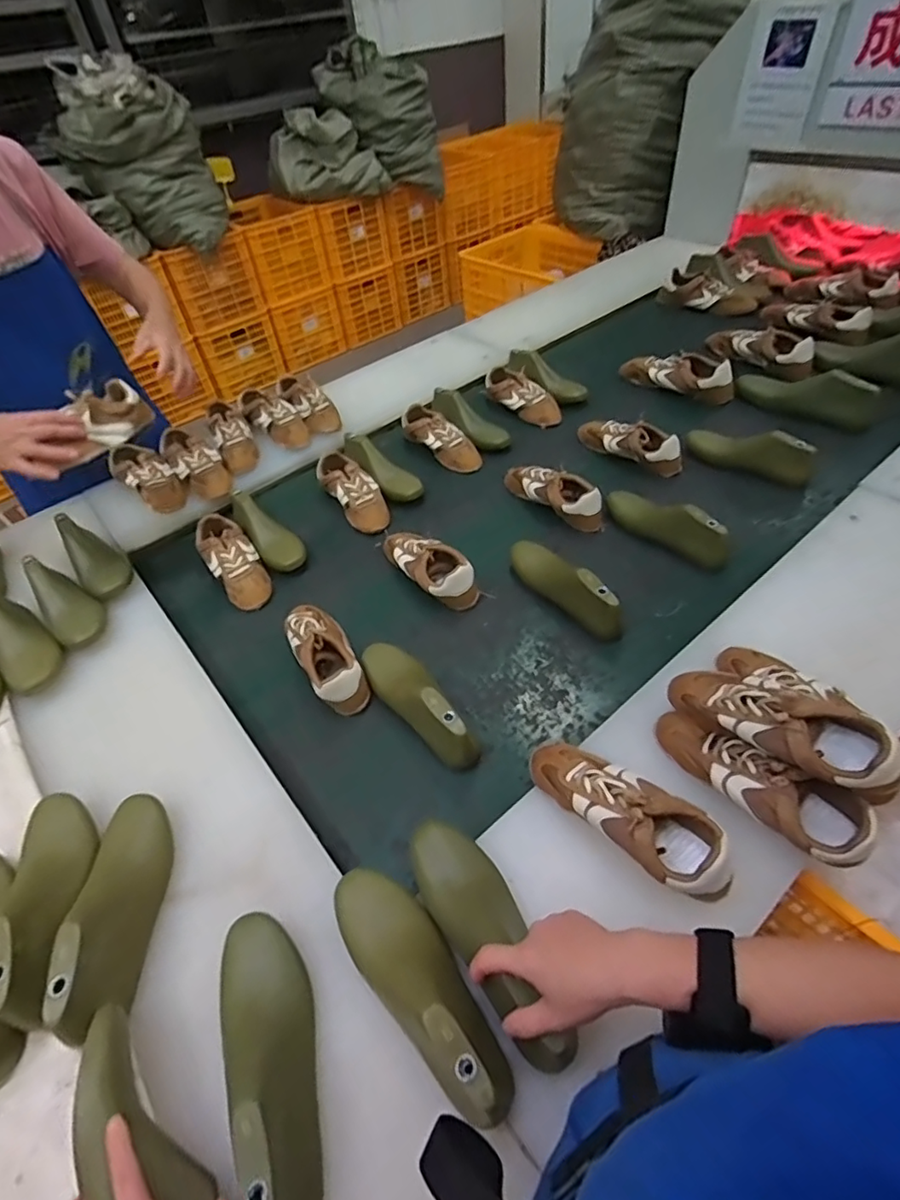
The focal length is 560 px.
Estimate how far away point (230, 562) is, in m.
0.964
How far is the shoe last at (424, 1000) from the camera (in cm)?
50.5
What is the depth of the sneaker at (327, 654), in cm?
82.9
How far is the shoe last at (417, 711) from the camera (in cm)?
76.4
